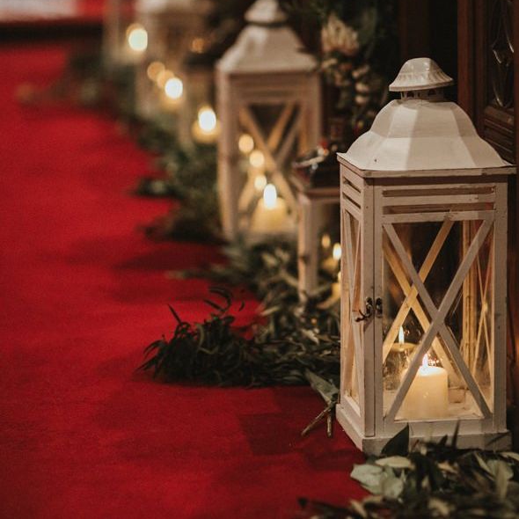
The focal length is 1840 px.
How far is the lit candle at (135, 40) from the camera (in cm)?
1675.3
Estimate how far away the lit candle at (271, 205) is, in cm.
897.7
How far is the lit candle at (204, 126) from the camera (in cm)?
1170.0
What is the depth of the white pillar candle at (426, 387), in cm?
513.3
